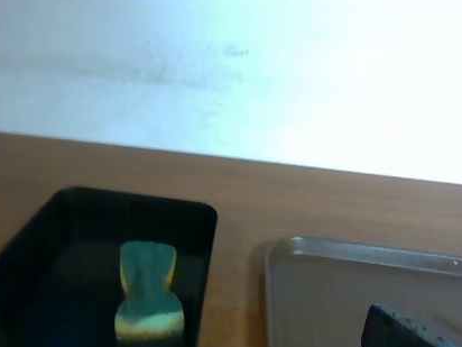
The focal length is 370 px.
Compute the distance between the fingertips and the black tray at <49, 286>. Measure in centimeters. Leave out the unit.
29.5
